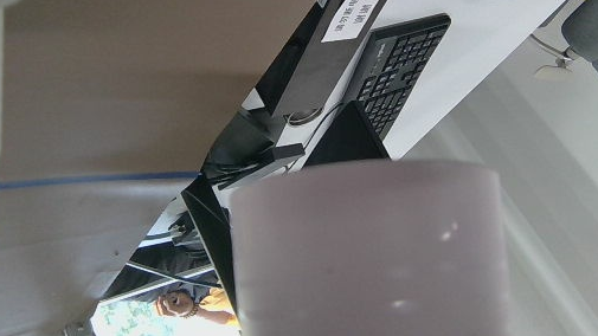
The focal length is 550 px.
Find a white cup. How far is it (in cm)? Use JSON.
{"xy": [371, 263], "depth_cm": 11.6}
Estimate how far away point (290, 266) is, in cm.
12.3
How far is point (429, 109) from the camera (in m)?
1.099
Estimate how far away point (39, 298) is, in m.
0.663
